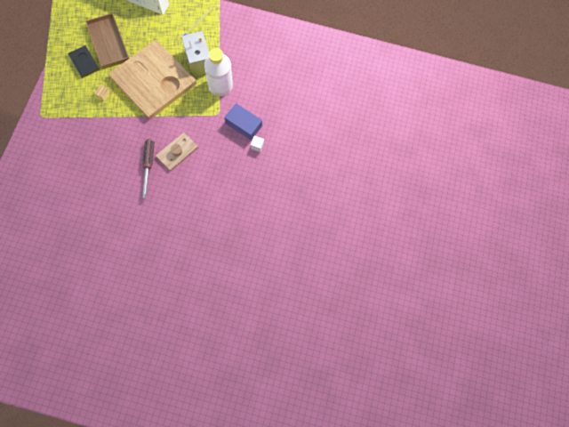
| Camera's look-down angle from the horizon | 74° |
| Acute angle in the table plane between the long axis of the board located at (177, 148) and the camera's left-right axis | 45° |
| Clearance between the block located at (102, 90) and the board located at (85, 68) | 2 in |
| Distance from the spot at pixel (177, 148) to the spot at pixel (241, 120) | 6 in |
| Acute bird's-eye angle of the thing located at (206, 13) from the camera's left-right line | 52° |
